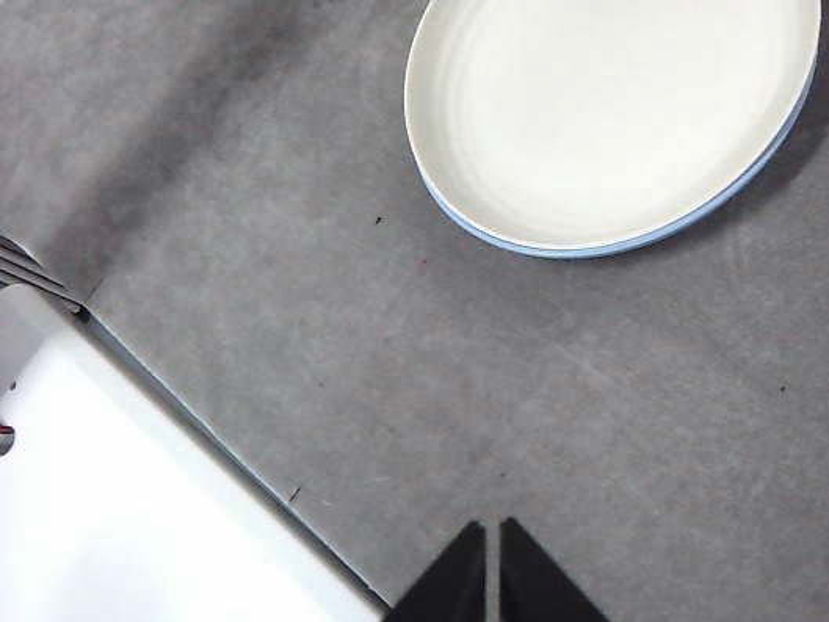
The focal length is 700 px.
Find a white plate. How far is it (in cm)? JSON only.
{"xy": [608, 113], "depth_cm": 36.0}
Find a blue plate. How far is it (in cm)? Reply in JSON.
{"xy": [510, 240], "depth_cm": 33.6}
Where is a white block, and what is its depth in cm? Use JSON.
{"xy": [115, 535], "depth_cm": 39.7}
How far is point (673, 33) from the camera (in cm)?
35.8
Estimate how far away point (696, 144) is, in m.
0.333
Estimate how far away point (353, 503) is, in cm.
35.2
